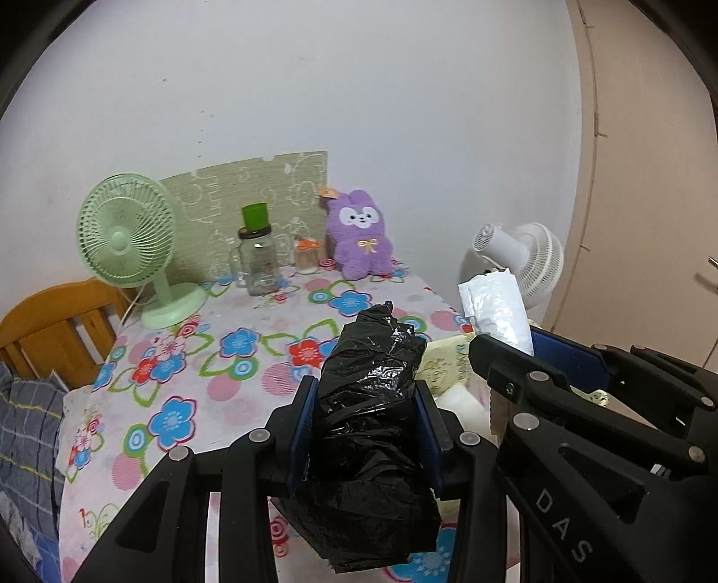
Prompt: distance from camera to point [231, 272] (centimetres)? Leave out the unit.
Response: 65.3

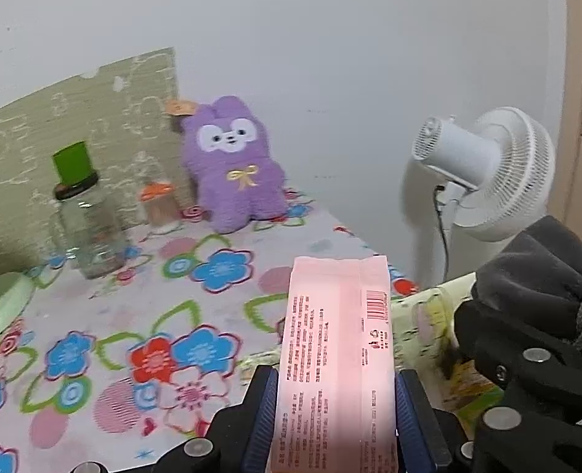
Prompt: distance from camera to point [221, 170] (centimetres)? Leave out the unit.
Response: 54.3

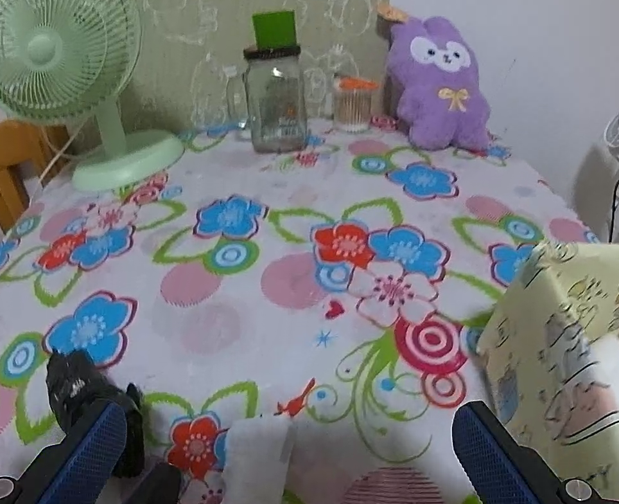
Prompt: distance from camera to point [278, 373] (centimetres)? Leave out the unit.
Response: 24.2

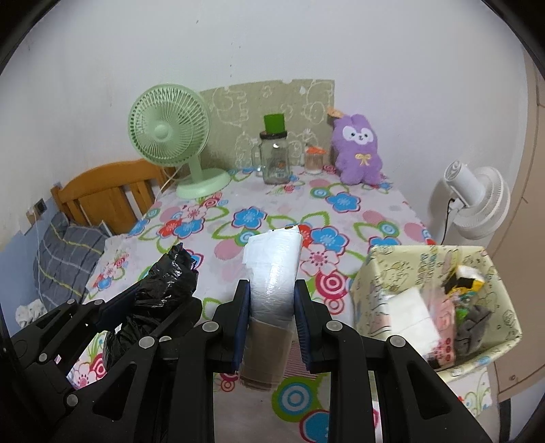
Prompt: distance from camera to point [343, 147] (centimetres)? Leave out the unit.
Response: 51.2

